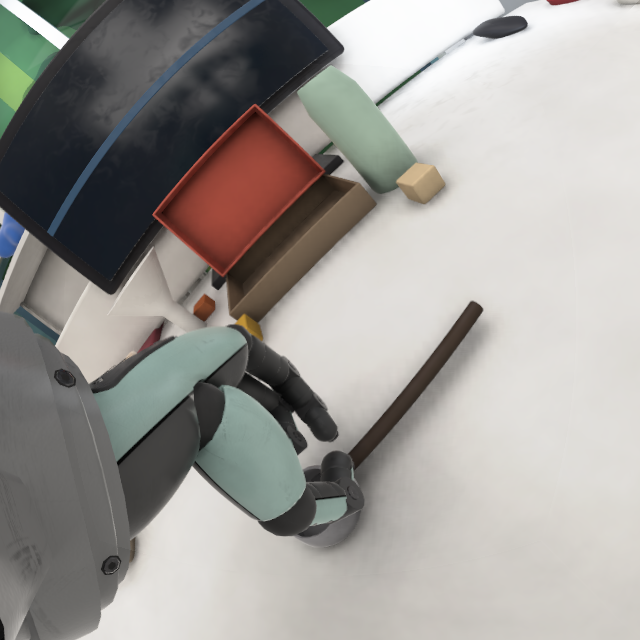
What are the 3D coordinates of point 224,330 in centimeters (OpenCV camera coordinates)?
(-3.2, 0.4, 10.7)

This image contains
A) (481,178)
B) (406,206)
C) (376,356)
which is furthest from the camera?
(406,206)

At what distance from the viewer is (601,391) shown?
0.303 ft

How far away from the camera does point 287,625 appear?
115mm

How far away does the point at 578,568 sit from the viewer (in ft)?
0.20

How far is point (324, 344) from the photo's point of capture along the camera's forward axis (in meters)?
0.23

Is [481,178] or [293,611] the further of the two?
[481,178]

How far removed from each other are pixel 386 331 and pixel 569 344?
0.357ft

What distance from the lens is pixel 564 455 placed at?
0.300ft

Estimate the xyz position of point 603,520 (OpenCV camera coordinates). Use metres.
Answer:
(0.098, 0.069, 0.066)

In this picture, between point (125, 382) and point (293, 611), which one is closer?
point (125, 382)

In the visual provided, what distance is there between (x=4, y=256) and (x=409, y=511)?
1170 mm

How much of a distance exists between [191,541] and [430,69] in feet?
2.67

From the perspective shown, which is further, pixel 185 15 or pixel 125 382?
pixel 185 15

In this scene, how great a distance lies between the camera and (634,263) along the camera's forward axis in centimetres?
10.2

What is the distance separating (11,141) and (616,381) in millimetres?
761

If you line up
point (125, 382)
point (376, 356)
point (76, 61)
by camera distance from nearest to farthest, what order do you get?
1. point (125, 382)
2. point (376, 356)
3. point (76, 61)

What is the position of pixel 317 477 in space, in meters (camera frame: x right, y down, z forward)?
(-0.001, 0.087, 0.165)

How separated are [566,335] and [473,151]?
0.20 metres

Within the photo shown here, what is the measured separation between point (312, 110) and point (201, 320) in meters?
0.31

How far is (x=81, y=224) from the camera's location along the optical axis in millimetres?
432

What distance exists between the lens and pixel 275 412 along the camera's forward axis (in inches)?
5.51

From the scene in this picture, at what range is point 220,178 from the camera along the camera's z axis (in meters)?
0.37
